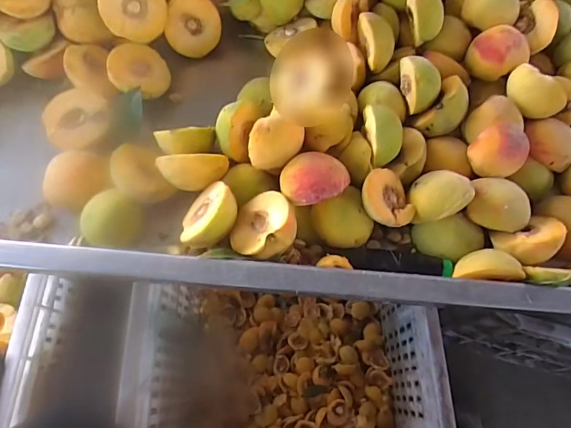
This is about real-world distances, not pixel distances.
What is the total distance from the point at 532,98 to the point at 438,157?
0.348 feet

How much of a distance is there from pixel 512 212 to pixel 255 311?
510mm

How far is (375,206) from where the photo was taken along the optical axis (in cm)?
34.5

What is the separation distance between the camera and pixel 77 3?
0.441 meters

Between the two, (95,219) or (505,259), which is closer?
(505,259)

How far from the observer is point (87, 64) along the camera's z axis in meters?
0.447

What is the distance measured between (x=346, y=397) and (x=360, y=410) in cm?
2.8

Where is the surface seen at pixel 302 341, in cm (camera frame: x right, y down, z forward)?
(3.0, 21.6, 70.0)

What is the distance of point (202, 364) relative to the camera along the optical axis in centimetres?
71.4

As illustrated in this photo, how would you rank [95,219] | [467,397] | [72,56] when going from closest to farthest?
1. [95,219]
2. [72,56]
3. [467,397]

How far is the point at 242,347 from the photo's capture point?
28.20 inches

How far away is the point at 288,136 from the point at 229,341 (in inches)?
18.97

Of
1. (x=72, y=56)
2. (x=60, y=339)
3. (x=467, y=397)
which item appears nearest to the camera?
(x=72, y=56)

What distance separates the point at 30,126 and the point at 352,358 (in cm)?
55.4

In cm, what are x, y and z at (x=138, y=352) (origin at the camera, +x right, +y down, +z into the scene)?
(-16.9, 16.2, 49.2)

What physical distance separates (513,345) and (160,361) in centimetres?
55.0

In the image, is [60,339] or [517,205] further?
[60,339]

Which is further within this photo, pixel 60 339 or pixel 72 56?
pixel 60 339

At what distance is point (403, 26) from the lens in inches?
18.14

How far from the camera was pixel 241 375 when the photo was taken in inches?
27.37

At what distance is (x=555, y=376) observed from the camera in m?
0.724

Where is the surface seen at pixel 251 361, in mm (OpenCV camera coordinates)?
(-56, 249, 702)

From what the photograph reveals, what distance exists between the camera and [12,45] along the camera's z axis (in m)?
0.450
